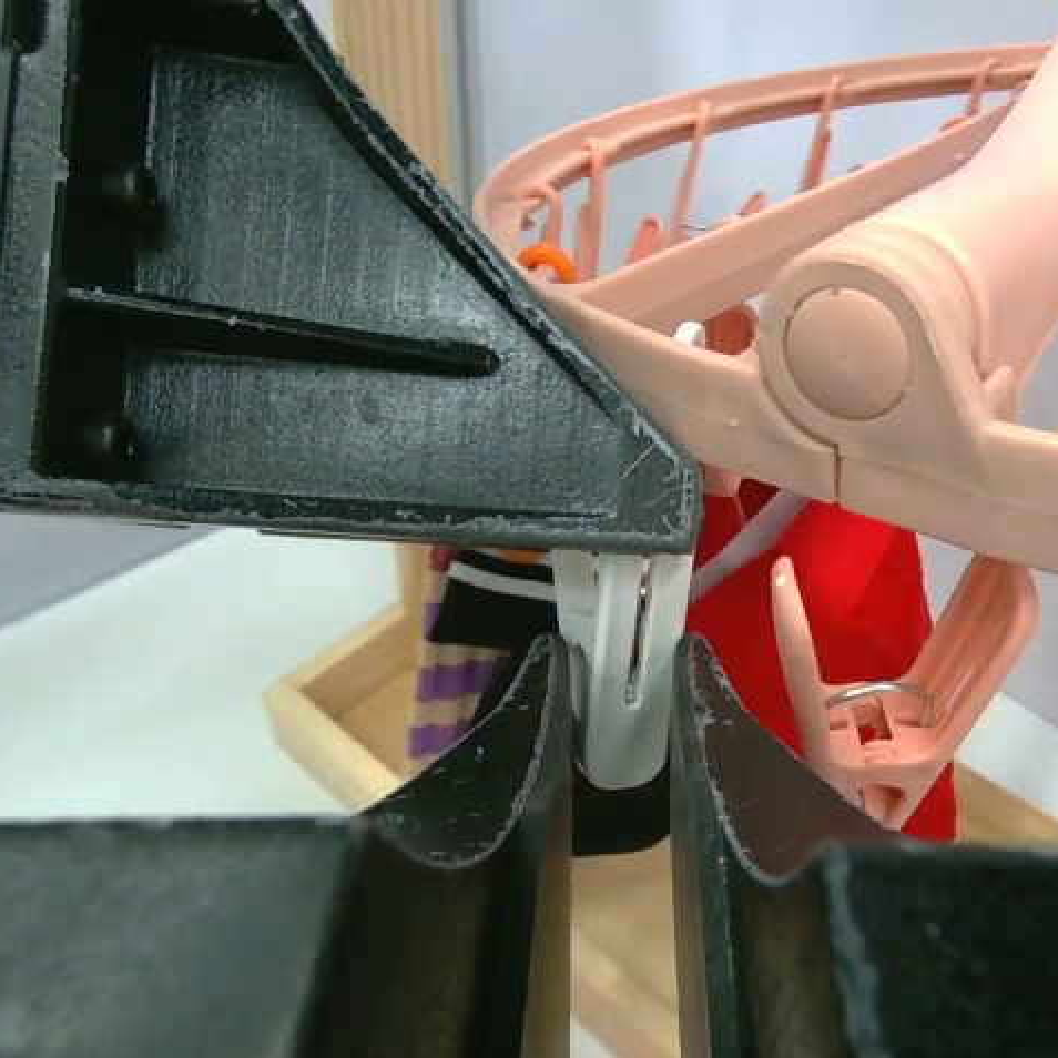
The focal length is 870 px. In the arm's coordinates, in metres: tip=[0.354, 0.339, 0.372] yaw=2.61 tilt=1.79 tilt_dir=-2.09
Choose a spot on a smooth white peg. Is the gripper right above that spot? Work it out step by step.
Smooth white peg: at (608, 588)
Where the gripper would land: (630, 657)
Offset right in the picture ≈ -0.005 m
Offset up in the picture ≈ -0.016 m (as if seen from straight overhead; perspective puts the point's pixel above the landing spot)
Picture right, in the arm's axes = (cos(yaw), sin(yaw)) = (cos(2.61), sin(2.61)) = (-0.862, 0.507)
Picture up, in the arm's axes = (-sin(yaw), cos(yaw)) = (-0.507, -0.862)
Move = offset right * picture right + offset up * picture up = -0.005 * (-0.862, 0.507) + (-0.016) * (-0.507, -0.862) = (0.012, 0.011) m
New position = tip + move = (0.354, 0.339) + (0.012, 0.011) = (0.366, 0.350) m
Distance to move = sqrt(0.012^2 + 0.011^2) = 0.016 m
Lined up (within 0.02 m)? 0.016 < 0.02, so yes
